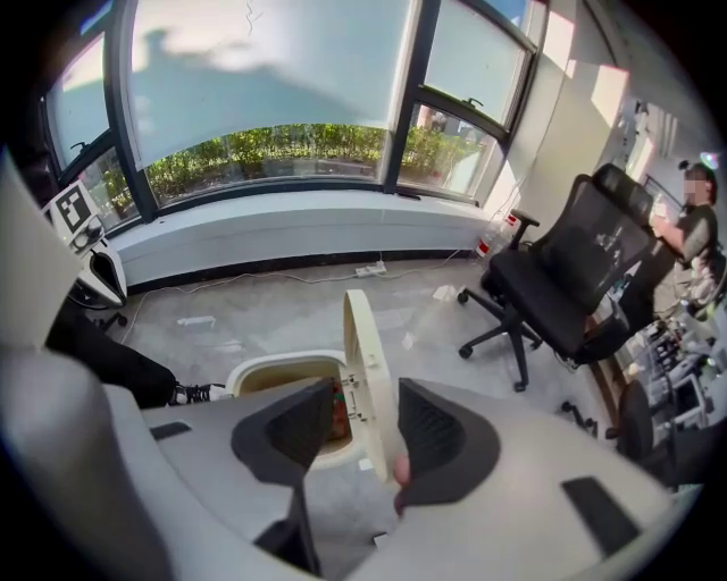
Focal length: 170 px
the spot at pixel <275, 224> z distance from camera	760mm
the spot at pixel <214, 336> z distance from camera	664mm
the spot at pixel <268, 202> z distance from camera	773mm
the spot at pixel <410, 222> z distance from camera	955mm
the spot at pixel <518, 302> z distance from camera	500mm
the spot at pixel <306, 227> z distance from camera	824mm
